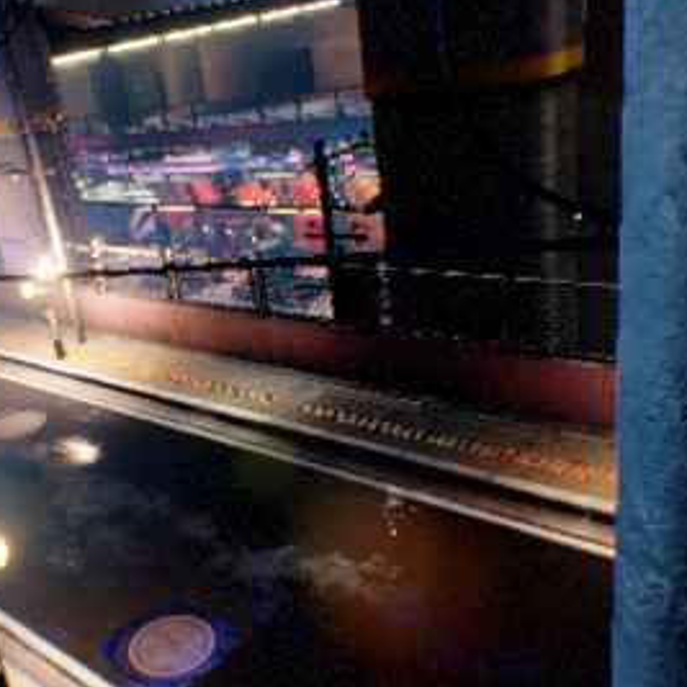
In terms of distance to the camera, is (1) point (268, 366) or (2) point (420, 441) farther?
(1) point (268, 366)

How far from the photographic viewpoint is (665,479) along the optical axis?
94 centimetres

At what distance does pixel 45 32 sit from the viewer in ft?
69.9

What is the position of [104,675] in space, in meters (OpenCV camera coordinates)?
(-2.80, 3.90, 9.10)

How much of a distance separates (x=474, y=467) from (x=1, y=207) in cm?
1715

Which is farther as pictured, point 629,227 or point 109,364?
point 109,364

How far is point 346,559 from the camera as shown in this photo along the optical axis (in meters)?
10.9

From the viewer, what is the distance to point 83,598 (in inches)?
411

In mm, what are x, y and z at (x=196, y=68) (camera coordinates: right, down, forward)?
(-13944, -25244, 75904)

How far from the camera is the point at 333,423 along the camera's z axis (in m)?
14.1

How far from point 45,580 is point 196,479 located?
3.08 metres

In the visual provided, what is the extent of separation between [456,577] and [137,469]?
581 centimetres

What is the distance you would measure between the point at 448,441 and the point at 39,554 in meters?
6.45

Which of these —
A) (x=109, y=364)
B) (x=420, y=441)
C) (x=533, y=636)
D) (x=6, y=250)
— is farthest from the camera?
(x=6, y=250)

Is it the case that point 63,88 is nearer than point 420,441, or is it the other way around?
point 420,441

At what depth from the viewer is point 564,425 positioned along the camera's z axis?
13297 mm

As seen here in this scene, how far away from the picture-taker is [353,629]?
9677 millimetres

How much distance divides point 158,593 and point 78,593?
1.14 metres

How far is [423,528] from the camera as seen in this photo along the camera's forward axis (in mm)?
11463

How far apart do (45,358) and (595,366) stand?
11946mm

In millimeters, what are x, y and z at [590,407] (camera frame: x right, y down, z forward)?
(3440, 985, 13062)

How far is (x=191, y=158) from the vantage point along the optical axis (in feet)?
126

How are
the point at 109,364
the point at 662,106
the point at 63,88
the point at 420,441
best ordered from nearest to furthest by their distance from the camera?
the point at 662,106 → the point at 420,441 → the point at 109,364 → the point at 63,88
